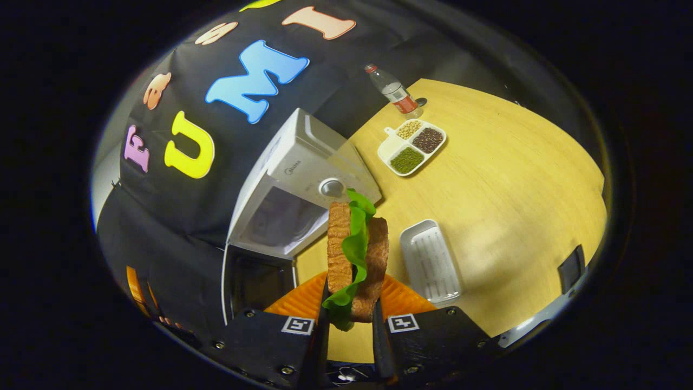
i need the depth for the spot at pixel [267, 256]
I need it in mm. About 475 mm
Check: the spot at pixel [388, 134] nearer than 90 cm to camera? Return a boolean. True
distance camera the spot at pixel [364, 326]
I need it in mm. About 274 mm
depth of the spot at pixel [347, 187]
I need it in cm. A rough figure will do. About 33 cm
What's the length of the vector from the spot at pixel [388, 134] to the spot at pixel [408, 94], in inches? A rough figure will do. About 6 in
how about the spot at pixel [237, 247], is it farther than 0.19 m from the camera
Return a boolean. True
